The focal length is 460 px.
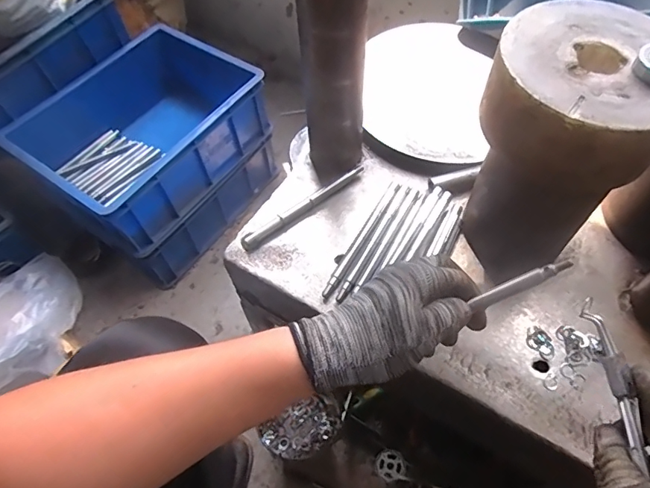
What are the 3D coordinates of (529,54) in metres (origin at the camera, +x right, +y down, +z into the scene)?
(0.152, -0.140, 0.330)

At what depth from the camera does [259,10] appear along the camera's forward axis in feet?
3.983

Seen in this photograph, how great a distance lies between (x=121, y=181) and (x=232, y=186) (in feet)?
0.680

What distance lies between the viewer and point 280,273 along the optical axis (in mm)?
493

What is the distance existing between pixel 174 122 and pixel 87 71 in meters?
0.207

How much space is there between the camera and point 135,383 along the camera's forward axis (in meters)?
0.328

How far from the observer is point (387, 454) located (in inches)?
30.68

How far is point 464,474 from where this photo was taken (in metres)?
0.754

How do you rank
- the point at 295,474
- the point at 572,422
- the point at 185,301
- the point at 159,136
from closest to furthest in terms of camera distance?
the point at 572,422 → the point at 295,474 → the point at 185,301 → the point at 159,136

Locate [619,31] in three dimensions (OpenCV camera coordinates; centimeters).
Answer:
(22.9, -16.5, 34.0)

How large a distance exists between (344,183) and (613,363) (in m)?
0.335

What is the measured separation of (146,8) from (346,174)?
88.7cm

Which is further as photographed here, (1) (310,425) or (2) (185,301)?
(2) (185,301)

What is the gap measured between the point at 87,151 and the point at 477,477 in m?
0.946

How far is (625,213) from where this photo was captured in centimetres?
47.7

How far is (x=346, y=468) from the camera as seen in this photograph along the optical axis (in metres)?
0.779

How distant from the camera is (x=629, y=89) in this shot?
0.307 m

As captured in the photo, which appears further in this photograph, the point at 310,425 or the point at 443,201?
the point at 310,425

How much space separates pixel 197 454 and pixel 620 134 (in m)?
0.371

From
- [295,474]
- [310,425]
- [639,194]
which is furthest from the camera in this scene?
[295,474]

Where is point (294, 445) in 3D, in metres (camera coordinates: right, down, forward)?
(-0.045, 0.297, 0.680)

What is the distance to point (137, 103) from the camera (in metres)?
1.006

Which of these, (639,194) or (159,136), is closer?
(639,194)
